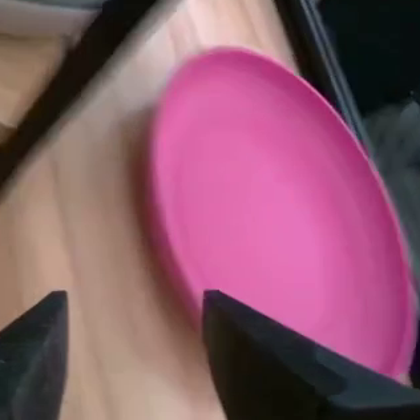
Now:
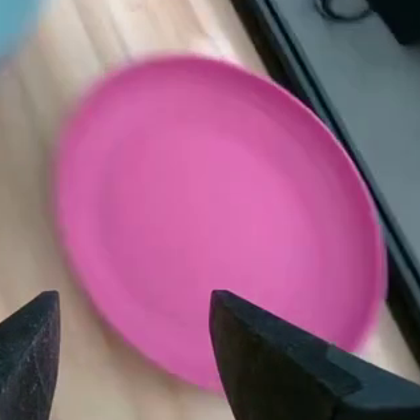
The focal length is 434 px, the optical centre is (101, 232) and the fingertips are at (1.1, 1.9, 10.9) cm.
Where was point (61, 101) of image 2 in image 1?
[145, 89]
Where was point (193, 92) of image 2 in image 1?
[250, 92]
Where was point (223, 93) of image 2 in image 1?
[275, 97]
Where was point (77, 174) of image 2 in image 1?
[158, 151]
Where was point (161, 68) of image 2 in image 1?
[232, 62]
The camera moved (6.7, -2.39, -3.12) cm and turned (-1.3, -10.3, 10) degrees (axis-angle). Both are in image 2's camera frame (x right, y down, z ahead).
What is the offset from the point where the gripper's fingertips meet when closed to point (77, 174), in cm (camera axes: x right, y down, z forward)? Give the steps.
In image 1: (158, 151)
Lens distortion: small
With the camera's turn undone = (158, 151) rotated by (1.3, 10.3, -10) degrees = (223, 121)
Disparity in x = 223 - 77 = 146 px
Pixels from centre = 223 - 101 = 122 px
Depth = (focal length * move right - pixels from centre * move ahead) / disparity = (434 * 6.7 - 122 * (-3.12)) / 146 = (2907.8 - (-380.64)) / 146 = 3288.44 / 146 = 22.5 cm
Right of the camera = (x - centre x) * depth / focal length = (77 - 101) * 22.5 / 434 = -1.2 cm
Down from the camera = (y - centre y) * depth / focal length = (174 - 232) * 22.5 / 434 = -3.0 cm
From the fingertips = (right, down, depth) - fingertips = (-1.2, -3.0, 22.5) - (1.1, 1.9, 10.9) = (-2.3, -4.9, 11.6) cm
Would closing now pinch that exact spot? no
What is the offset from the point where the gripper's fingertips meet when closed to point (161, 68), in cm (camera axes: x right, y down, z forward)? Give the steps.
In image 1: (232, 62)
Lens distortion: small
With the camera's turn undone = (232, 62) rotated by (1.3, 10.3, -10) degrees = (288, 9)
Disparity in x = 288 - 161 = 127 px
Pixels from centre = 288 - 101 = 187 px
Depth = (focal length * move right - pixels from centre * move ahead) / disparity = (434 * 6.7 - 187 * (-3.12)) / 127 = (2907.8 - (-583.44)) / 127 = 3491.24 / 127 = 27.5 cm
Right of the camera = (x - centre x) * depth / focal length = (161 - 101) * 27.5 / 434 = 3.8 cm
Down from the camera = (y - centre y) * depth / focal length = (68 - 232) * 27.5 / 434 = -10.4 cm
From the fingertips = (right, down, depth) - fingertips = (3.8, -10.4, 27.5) - (1.1, 1.9, 10.9) = (2.7, -12.3, 16.6) cm
Would closing now pinch that exact spot? no
